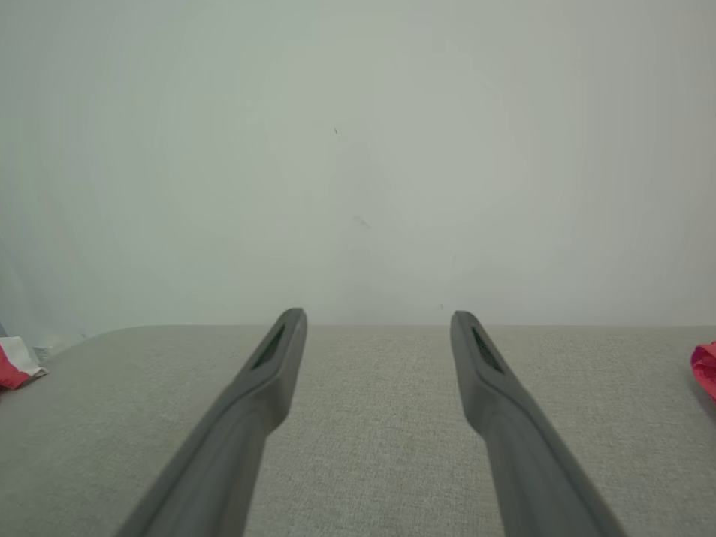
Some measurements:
* **depth of the point at x=441, y=123:** 0.576 m
* **the point at x=634, y=434 → the point at x=252, y=429 length:** 0.268 m
* **viewer distance to the point at x=252, y=429:** 0.077 m
* **sensor-to-point at x=686, y=104 distance:** 0.467 m
* **camera range to the point at x=634, y=434:** 0.230 m
* **the point at x=291, y=233 observed depth:** 0.736 m
* **depth margin the point at x=404, y=117 over the point at x=421, y=464:** 0.353 m
